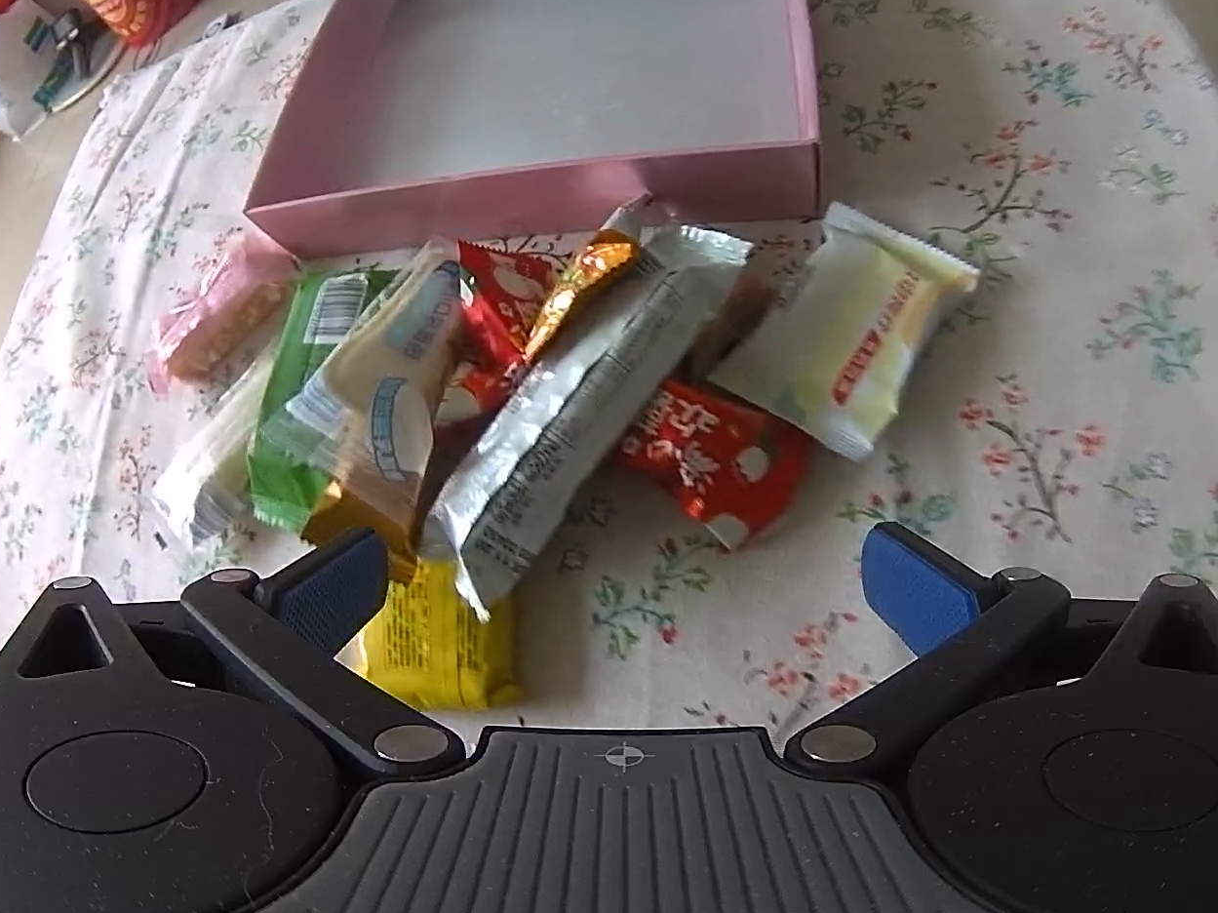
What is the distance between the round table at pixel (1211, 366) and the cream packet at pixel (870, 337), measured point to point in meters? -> 0.140 m.
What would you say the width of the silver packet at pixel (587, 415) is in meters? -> 0.036 m.
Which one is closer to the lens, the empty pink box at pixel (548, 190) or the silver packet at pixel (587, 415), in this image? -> The silver packet.
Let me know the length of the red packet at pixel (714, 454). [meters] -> 0.056 m.
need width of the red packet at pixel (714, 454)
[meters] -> 0.038 m.
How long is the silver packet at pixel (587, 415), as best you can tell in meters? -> 0.132 m.
